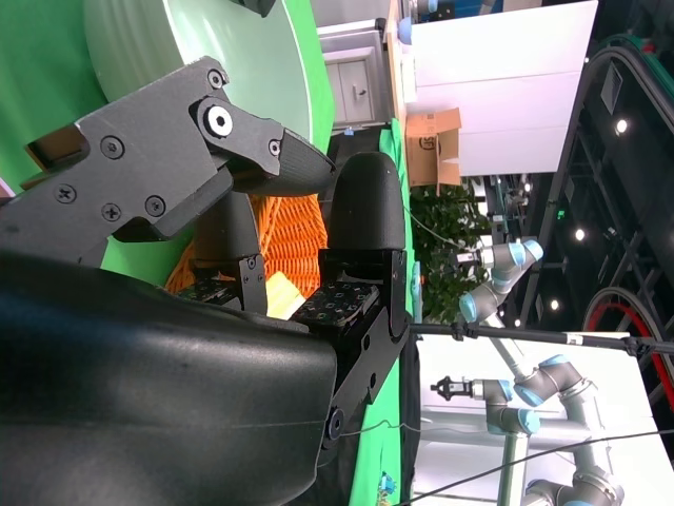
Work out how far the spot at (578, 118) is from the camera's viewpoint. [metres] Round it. Somewhere near 5.2 m.
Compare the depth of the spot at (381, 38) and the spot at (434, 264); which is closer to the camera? The spot at (381, 38) is closest.
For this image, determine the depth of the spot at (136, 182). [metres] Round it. The camera is 0.1 m from the spot at (136, 182).
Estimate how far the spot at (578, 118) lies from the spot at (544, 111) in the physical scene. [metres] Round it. Straight line: 3.3 m.
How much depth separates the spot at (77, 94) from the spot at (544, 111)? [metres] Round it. Around 2.4 m, I think.
